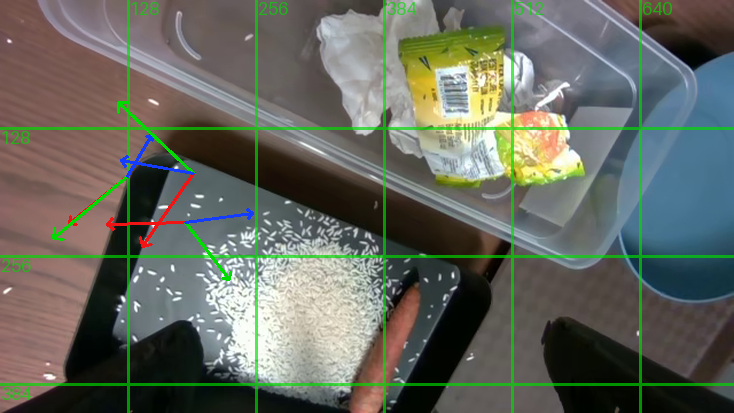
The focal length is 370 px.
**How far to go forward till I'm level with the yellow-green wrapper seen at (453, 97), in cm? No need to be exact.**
15

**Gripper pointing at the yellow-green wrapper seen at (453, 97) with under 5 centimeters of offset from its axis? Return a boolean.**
False

